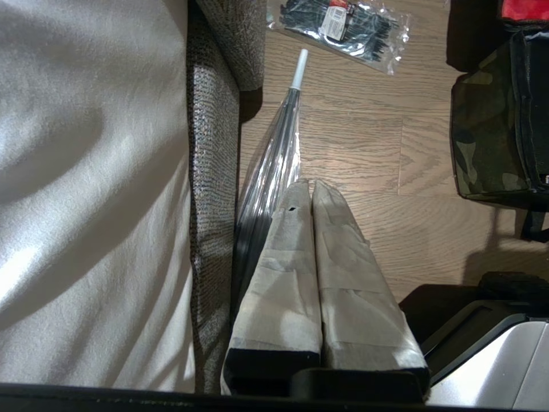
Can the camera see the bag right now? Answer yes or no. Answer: yes
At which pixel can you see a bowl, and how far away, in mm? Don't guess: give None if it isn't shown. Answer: None
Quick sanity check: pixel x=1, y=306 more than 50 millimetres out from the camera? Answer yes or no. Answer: yes
